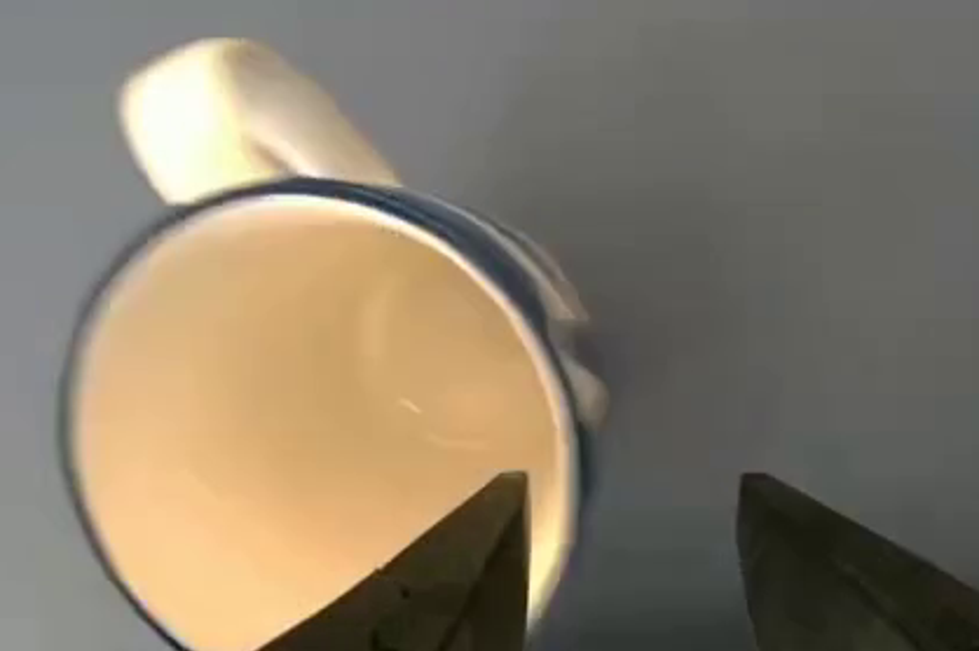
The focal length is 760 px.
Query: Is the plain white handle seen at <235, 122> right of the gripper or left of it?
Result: Left.
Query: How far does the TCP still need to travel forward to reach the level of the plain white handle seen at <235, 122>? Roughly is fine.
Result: 2 in.
